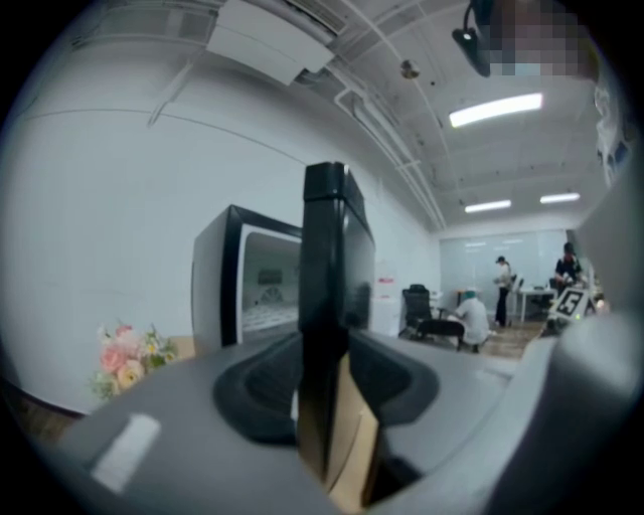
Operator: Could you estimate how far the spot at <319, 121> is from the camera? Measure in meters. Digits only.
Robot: 1.438
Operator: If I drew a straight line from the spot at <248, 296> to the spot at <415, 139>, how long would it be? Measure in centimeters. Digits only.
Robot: 355.3
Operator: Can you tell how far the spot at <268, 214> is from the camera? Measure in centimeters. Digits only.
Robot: 103.1
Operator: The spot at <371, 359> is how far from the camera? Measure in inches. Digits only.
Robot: 2.8
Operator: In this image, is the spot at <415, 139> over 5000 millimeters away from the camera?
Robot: No
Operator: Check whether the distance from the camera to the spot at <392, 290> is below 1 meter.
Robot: No
